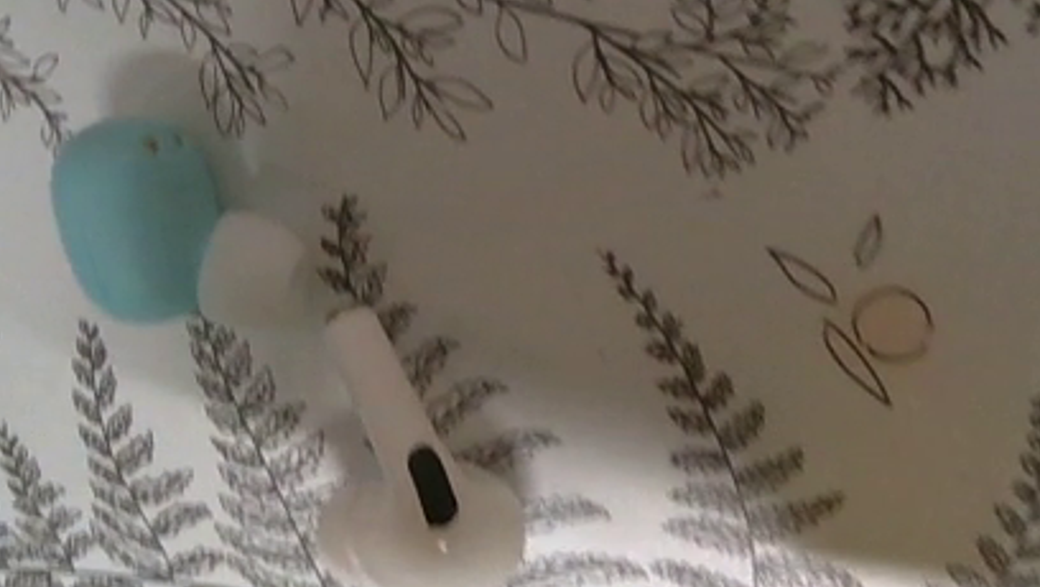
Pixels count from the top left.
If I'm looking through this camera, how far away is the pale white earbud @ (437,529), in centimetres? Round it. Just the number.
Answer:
10
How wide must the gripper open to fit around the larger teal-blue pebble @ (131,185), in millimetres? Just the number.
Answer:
16
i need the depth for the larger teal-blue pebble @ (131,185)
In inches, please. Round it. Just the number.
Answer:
4
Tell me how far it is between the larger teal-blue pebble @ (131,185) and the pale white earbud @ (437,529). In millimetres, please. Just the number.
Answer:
45
